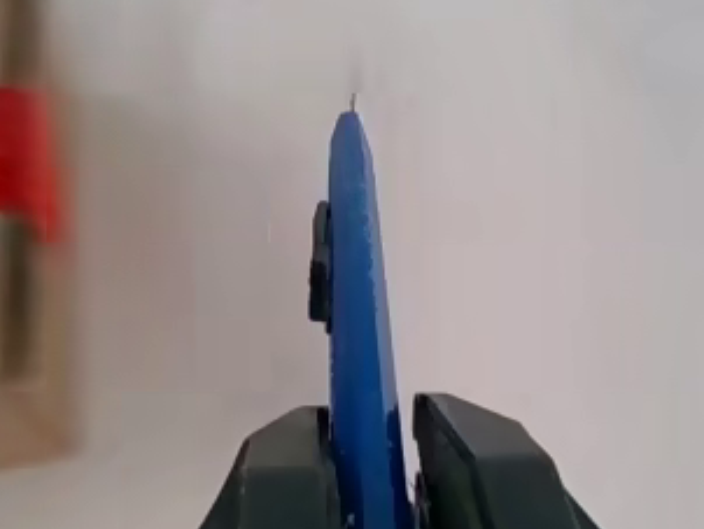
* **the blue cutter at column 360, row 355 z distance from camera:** 91 millimeters
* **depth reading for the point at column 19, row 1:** 272 millimeters
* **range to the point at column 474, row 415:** 86 millimeters
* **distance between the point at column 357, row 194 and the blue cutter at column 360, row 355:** 28 millimeters
